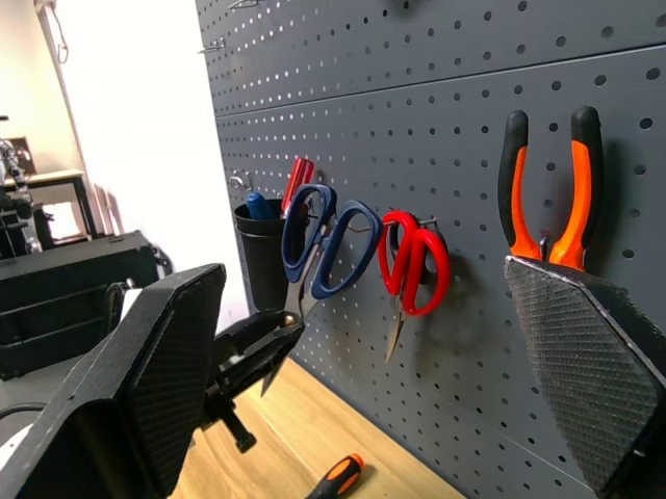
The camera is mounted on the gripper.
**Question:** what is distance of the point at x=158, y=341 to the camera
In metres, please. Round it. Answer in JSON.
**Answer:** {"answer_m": 0.07}

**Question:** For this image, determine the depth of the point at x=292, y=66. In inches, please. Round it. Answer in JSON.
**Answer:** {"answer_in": 18}

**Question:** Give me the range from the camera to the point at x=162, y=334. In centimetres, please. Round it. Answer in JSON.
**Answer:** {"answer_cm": 7}

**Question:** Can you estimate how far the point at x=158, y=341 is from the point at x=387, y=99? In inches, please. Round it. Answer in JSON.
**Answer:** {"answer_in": 13}

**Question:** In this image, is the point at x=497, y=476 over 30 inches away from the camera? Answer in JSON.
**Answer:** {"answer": false}

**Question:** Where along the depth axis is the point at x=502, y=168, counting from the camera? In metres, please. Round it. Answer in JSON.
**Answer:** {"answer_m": 0.25}

